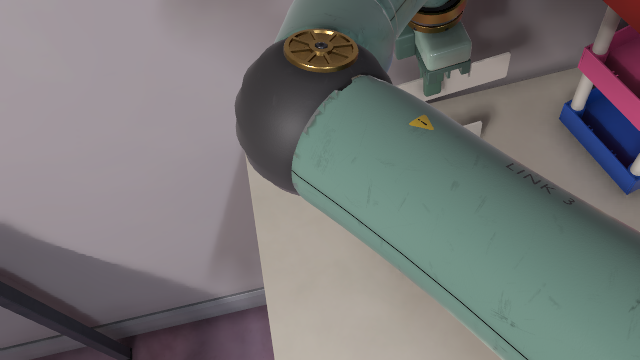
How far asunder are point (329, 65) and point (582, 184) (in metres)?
0.647

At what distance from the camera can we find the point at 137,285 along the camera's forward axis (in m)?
1.361

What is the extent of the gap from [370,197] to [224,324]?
141.1cm

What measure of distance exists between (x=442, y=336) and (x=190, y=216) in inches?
22.62

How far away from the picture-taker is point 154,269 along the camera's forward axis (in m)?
1.302

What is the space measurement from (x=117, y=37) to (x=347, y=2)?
1.482 ft

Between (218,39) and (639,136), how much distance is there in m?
0.610

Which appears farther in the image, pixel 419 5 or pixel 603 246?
pixel 419 5

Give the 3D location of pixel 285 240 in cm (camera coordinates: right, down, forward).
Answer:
(-5.0, 8.9, 84.4)

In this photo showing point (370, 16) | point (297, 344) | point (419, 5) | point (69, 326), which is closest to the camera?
point (370, 16)

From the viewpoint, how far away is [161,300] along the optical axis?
1.469 meters

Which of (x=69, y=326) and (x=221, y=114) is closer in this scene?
(x=221, y=114)

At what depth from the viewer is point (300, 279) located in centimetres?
81.2

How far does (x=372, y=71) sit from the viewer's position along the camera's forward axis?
30.0 centimetres

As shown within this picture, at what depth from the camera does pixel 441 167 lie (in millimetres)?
251

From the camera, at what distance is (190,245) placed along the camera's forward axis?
123.3cm

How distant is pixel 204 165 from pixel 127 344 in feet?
2.808

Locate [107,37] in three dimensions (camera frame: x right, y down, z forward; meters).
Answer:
(-0.260, -0.174, 0.706)

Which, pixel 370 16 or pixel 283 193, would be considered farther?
pixel 283 193

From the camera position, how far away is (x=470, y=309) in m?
0.240

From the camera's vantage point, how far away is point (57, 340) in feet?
5.064

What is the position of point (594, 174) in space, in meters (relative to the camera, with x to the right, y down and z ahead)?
(0.390, -0.008, 0.820)

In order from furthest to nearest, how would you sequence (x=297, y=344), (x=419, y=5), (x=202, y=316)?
(x=202, y=316) > (x=297, y=344) > (x=419, y=5)
